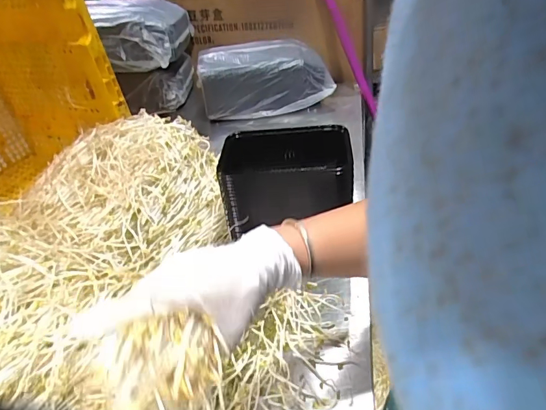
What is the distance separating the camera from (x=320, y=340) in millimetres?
536

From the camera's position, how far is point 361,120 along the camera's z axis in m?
1.004

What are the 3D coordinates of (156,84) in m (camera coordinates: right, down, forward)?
(-0.289, -0.301, 1.043)

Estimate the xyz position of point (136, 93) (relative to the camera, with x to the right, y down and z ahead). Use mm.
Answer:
(-341, -280, 1059)

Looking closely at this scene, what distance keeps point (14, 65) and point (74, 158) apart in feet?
0.947

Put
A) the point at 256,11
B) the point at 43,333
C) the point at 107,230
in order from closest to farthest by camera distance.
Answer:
the point at 43,333 → the point at 107,230 → the point at 256,11

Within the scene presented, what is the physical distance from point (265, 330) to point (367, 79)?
0.781 m

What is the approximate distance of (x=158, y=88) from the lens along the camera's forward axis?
3.451ft

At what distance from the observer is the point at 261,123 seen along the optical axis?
40.66 inches

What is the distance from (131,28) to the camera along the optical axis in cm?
94.5

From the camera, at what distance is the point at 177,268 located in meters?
0.360

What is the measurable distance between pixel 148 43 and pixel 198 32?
24.4 centimetres

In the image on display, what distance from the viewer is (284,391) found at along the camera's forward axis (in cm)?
49.0

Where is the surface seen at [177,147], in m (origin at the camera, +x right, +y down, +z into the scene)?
(-0.163, -0.099, 0.723)

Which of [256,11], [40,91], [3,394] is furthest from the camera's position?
[256,11]

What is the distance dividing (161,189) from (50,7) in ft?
1.189

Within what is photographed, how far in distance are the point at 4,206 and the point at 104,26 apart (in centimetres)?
50.8

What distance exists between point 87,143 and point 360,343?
0.556 meters

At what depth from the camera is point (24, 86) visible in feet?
2.892

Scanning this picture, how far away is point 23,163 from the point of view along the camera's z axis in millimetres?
965

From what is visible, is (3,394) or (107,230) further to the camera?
(107,230)

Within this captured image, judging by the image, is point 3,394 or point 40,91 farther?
point 40,91
